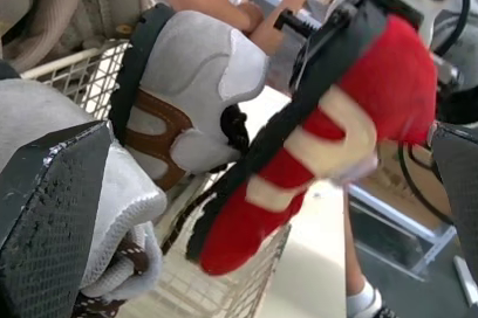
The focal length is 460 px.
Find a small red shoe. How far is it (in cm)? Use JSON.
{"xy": [366, 90], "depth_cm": 18.4}
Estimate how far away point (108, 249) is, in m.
0.124
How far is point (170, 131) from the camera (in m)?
0.222
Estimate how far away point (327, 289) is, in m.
0.454
